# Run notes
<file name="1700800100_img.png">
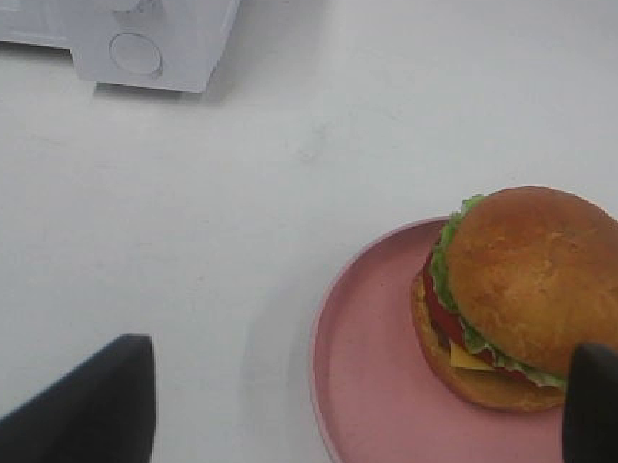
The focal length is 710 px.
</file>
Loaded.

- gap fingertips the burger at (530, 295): 21.9 cm
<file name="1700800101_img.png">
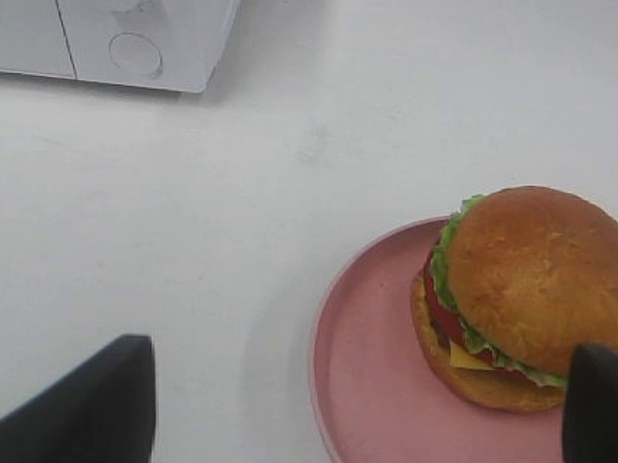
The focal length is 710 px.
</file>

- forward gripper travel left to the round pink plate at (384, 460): 18.1 cm
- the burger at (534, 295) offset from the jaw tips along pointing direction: 18.7 cm
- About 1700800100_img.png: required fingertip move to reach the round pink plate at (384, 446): right 1.1 cm, then down 16.7 cm, then forward 18.7 cm
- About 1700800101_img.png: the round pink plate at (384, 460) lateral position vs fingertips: right 1.1 cm
